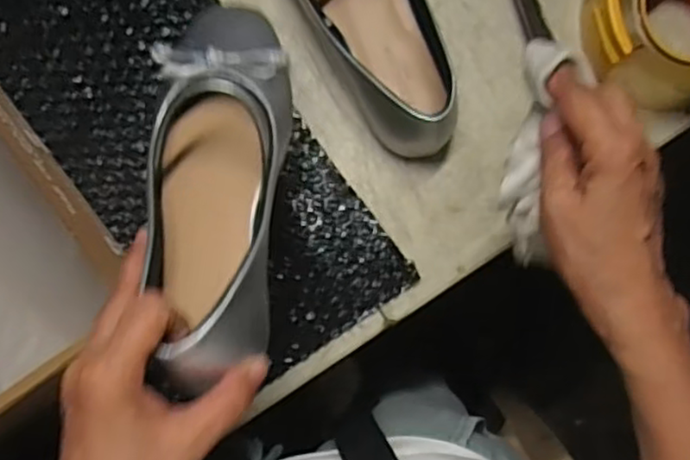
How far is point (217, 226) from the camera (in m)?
0.354
